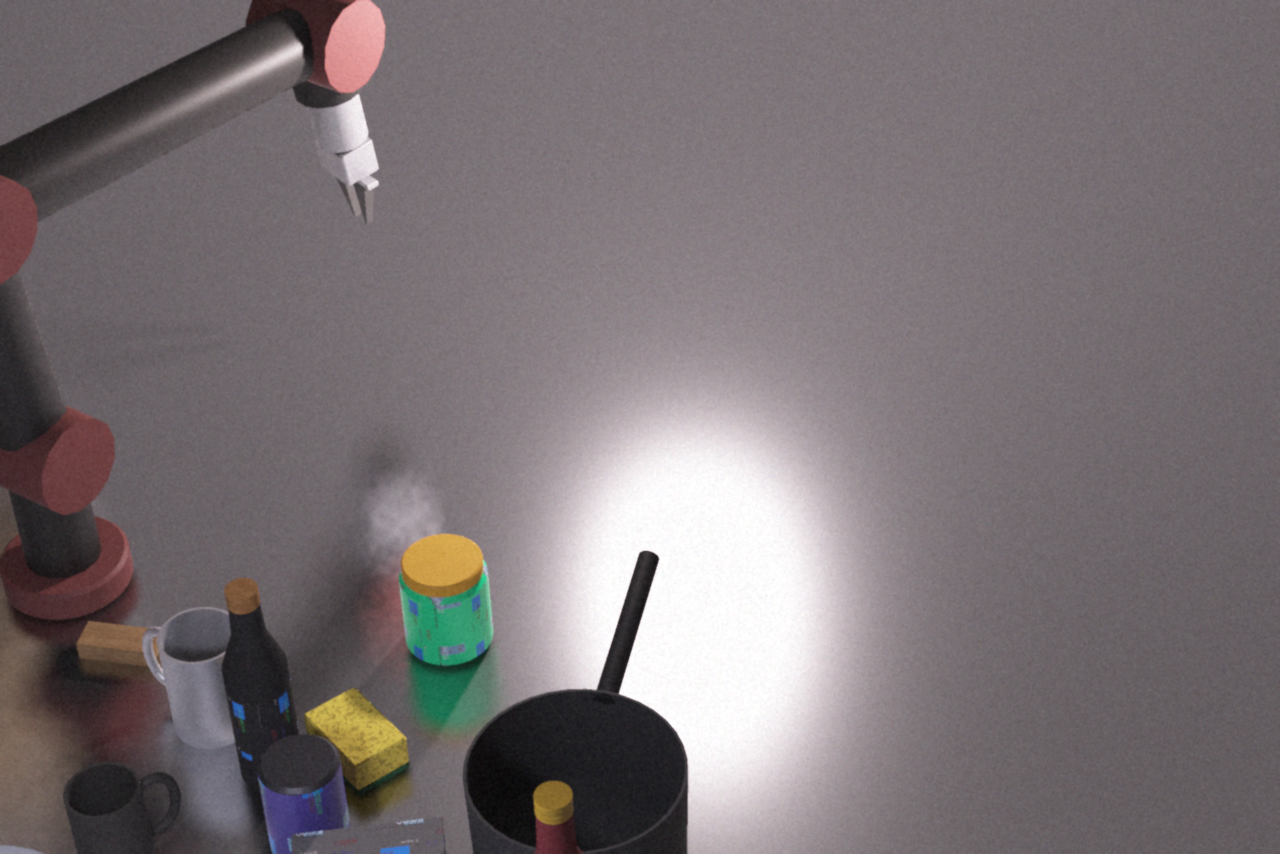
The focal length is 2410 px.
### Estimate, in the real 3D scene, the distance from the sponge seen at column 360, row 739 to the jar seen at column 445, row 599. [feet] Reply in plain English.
The distance is about 0.5 feet.

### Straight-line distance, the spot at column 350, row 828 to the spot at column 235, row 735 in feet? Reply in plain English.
Estimated: 0.6 feet.

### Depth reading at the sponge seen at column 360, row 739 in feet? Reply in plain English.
Around 7.5 feet.

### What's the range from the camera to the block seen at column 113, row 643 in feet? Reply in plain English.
About 7.9 feet from the camera.

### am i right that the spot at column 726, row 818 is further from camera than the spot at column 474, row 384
No

